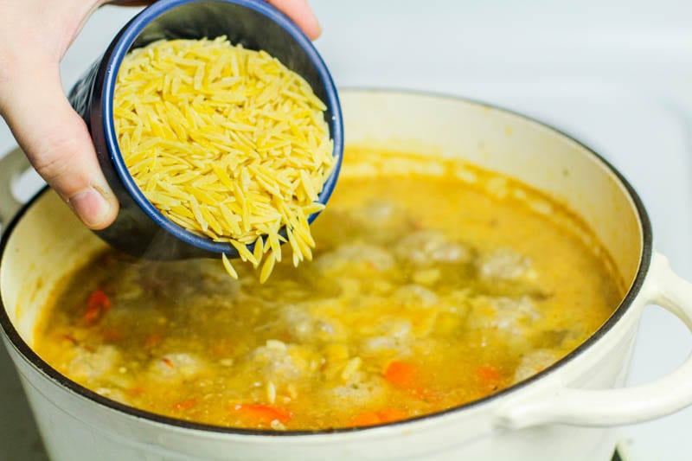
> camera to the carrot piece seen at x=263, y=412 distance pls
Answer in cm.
45.3 cm
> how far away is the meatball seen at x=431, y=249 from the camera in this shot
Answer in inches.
21.6 in
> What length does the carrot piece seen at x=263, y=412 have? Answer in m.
0.022 m
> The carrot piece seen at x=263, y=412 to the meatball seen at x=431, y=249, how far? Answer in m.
0.130 m
